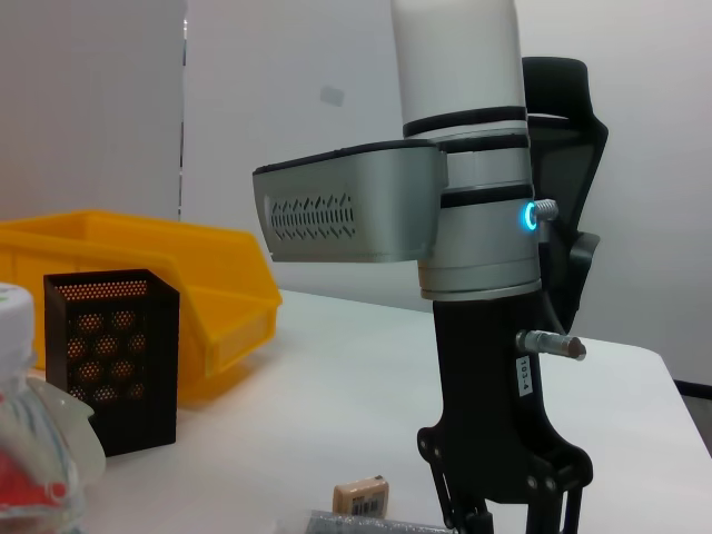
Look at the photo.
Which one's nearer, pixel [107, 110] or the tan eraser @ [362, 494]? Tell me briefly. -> I'd say the tan eraser @ [362, 494].
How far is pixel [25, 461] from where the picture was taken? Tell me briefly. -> Approximately 183 mm.
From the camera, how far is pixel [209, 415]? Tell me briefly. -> Approximately 523 mm.
